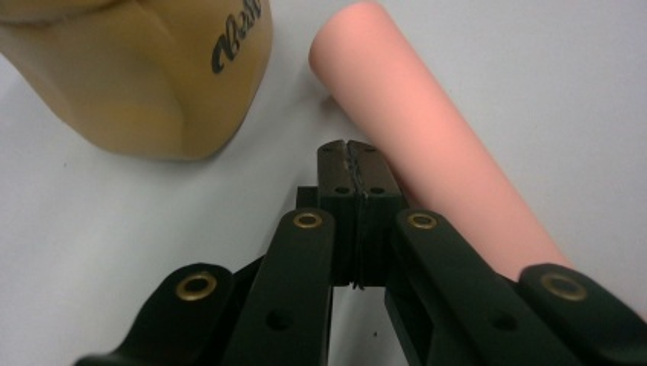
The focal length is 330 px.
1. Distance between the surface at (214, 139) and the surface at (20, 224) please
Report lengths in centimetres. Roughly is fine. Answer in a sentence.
The surface at (214, 139) and the surface at (20, 224) are 8cm apart.
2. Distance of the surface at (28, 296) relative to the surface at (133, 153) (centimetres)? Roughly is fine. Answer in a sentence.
Taking depth into account, the surface at (133, 153) and the surface at (28, 296) are 6cm apart.
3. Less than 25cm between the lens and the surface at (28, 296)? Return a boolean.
True
